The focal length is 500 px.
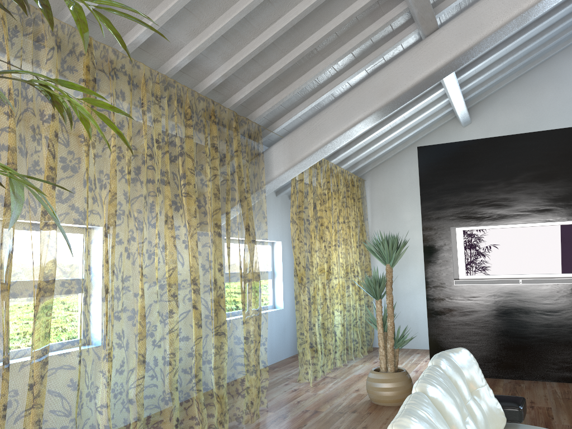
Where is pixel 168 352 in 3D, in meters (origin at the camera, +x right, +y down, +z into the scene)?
(-1.74, 2.04, 7.32)

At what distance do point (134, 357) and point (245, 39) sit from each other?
448 cm

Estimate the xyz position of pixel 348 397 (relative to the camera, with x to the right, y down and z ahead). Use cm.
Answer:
(59, 173, 466)

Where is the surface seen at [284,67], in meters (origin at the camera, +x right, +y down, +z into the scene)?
(-0.02, -1.22, 4.10)

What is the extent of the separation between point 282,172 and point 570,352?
3416 mm

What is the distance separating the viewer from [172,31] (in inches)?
128

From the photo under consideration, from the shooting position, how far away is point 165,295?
7.77 meters

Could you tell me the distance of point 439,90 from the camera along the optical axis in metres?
6.06

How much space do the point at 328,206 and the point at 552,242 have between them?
45.9 ft

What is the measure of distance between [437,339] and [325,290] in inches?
465

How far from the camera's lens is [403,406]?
1.55m

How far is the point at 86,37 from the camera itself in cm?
119

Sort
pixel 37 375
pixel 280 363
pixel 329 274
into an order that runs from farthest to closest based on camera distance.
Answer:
pixel 329 274 > pixel 37 375 > pixel 280 363

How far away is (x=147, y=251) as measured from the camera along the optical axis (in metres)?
7.82

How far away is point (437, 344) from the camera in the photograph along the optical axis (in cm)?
553

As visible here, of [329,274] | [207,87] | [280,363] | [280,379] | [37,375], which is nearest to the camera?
[207,87]

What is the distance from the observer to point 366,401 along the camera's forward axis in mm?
4512

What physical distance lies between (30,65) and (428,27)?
579 cm

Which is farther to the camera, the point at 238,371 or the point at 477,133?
the point at 238,371

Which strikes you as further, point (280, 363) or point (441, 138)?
point (441, 138)

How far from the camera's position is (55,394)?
6634 millimetres

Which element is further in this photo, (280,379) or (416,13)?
(280,379)

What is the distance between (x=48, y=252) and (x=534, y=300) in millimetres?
14625
